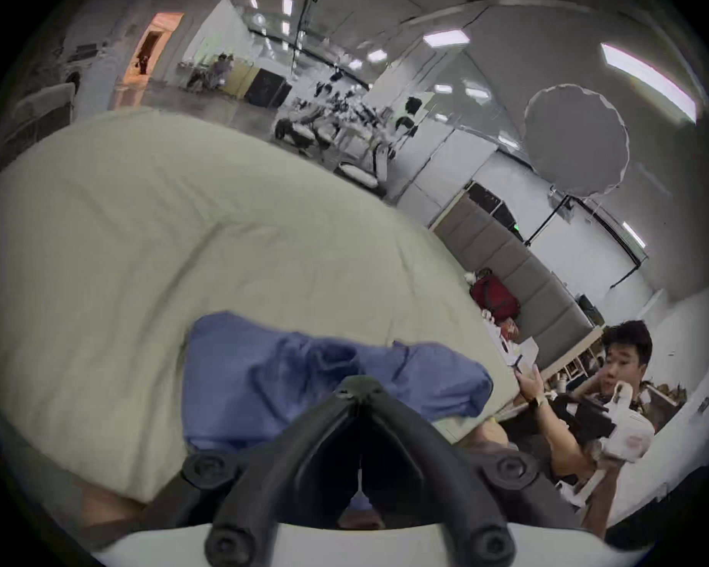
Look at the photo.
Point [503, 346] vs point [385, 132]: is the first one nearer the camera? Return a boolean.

True

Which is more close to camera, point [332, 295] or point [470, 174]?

Point [332, 295].

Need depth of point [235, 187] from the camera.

~407 millimeters.

